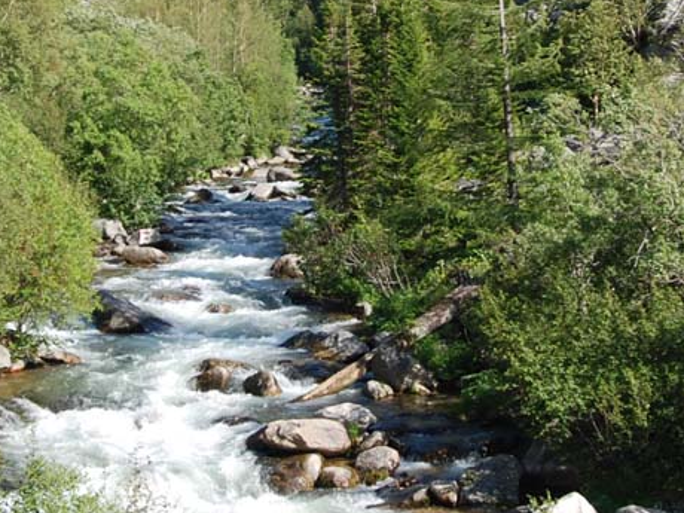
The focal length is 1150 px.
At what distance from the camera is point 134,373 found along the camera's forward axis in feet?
125

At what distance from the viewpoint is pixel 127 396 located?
1408 inches

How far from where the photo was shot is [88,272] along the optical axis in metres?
40.3

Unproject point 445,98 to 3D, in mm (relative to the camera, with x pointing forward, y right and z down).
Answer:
(43777, 3957, -6063)

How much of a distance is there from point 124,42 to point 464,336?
39555 mm

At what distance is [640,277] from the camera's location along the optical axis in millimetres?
29777

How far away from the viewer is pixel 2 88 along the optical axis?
5572 cm

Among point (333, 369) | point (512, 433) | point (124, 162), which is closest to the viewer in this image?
point (512, 433)

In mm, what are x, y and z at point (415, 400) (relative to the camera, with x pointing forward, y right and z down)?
(35829, 2250, 4345)

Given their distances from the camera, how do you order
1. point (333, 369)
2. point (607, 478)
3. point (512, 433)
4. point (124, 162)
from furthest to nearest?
point (124, 162)
point (333, 369)
point (512, 433)
point (607, 478)

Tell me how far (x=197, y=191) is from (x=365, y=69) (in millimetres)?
26121

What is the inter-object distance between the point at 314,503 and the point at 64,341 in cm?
1664

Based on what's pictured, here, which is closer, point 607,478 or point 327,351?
point 607,478

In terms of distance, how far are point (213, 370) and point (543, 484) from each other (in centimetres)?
1243

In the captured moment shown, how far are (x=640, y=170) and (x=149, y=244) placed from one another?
33570mm

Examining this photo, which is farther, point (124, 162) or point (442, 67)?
point (124, 162)

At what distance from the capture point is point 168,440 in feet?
105

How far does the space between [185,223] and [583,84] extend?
28.4 meters

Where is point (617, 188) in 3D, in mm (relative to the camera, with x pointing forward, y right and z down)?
(30495, 7303, -1841)

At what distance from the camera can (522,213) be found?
36.3 meters

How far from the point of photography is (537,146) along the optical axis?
37699 millimetres

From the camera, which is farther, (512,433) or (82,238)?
(82,238)

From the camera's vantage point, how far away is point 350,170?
54.3 metres
